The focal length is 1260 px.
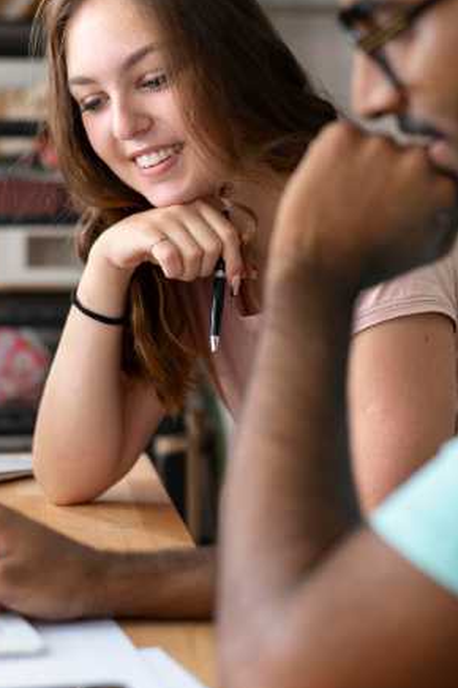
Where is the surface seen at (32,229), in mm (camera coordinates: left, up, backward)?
(743, 432, -4718)

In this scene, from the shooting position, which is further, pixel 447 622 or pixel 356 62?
pixel 356 62

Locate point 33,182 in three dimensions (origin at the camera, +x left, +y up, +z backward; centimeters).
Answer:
(68, 56, -434)

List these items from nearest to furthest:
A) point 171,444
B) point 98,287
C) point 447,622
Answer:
1. point 447,622
2. point 98,287
3. point 171,444

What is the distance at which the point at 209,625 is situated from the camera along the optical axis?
3.42 ft

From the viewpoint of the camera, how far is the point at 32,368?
4.33 meters

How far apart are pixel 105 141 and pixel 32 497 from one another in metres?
0.49

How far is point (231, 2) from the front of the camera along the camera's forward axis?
166 cm

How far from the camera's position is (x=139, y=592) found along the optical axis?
1045 mm

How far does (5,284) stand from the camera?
4762mm

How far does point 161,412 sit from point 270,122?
16.5 inches

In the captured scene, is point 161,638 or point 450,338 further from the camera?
point 450,338

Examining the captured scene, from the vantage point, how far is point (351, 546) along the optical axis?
0.71 m

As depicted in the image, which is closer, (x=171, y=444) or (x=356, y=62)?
(x=356, y=62)

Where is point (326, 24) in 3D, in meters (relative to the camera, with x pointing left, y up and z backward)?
(-0.36, 1.17, -4.56)

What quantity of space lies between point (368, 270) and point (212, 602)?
1.13 ft

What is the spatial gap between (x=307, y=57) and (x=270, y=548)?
397 cm

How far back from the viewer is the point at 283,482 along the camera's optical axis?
0.75m

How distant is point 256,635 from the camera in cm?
72

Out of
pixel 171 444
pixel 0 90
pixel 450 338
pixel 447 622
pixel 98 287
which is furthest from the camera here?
pixel 0 90

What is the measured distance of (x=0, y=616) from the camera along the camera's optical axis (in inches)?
40.4

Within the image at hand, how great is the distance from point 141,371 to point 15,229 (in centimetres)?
309

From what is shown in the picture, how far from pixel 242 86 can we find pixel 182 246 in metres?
0.27
